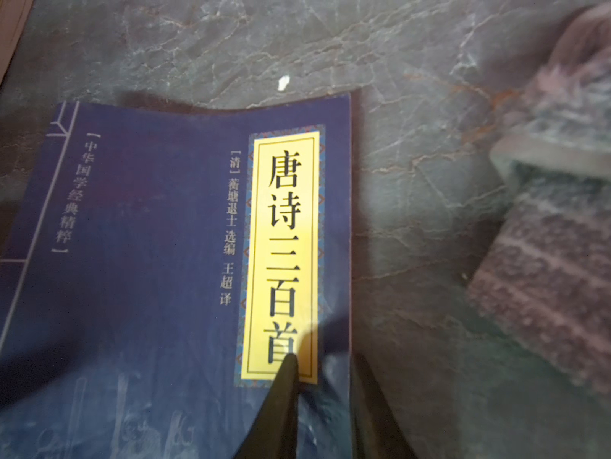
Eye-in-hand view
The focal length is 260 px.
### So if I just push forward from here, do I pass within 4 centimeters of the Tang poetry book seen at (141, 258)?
nope

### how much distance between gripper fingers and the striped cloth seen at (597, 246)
8.7 centimeters

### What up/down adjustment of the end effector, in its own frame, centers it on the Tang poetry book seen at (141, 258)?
up 2.4 centimeters

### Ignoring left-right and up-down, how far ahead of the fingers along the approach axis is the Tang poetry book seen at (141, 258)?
3.5 centimeters

